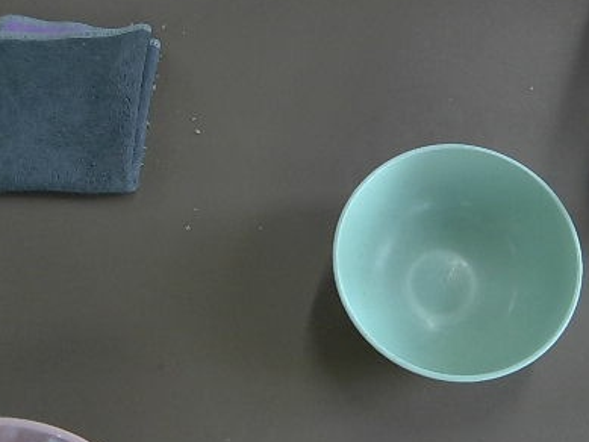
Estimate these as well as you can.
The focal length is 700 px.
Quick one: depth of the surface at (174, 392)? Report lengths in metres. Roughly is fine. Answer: About 0.42 metres
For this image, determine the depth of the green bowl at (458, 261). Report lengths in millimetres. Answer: About 421 millimetres
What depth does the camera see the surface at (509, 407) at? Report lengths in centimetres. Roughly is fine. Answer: About 40 centimetres
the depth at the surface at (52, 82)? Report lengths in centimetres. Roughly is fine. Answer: About 49 centimetres
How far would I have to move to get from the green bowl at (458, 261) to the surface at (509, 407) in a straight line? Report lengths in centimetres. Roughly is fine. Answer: About 9 centimetres
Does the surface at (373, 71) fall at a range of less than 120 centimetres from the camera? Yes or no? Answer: Yes
